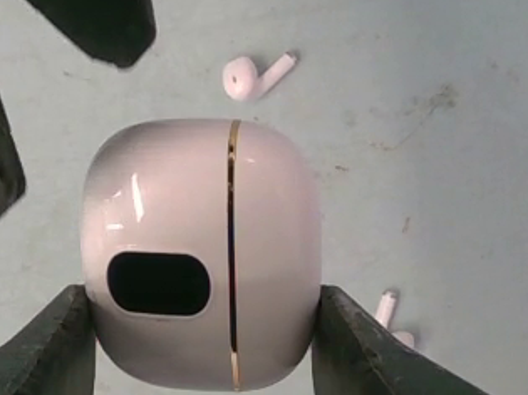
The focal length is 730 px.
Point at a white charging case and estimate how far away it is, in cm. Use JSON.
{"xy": [198, 188], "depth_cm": 12.3}
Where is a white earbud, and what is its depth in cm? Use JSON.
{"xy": [247, 86], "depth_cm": 29.5}
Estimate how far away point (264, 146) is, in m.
0.124
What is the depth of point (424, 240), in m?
0.311
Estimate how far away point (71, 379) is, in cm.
11.4
